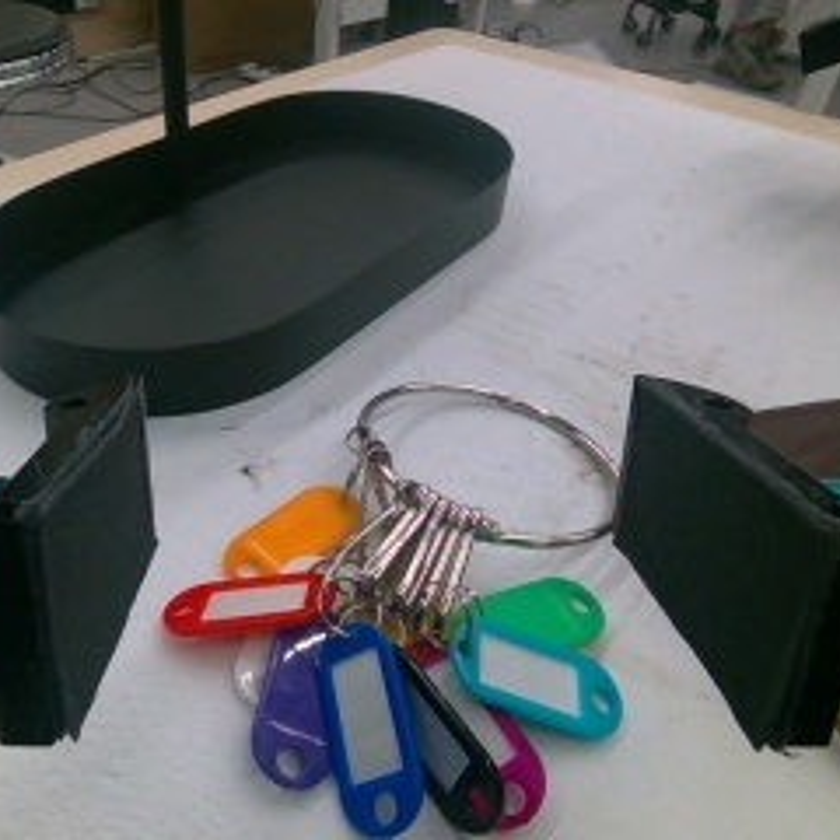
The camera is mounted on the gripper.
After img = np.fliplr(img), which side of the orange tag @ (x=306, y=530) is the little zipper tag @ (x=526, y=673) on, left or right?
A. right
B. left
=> B. left
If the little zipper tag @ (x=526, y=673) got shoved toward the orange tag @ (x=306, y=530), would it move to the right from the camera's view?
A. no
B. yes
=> A. no
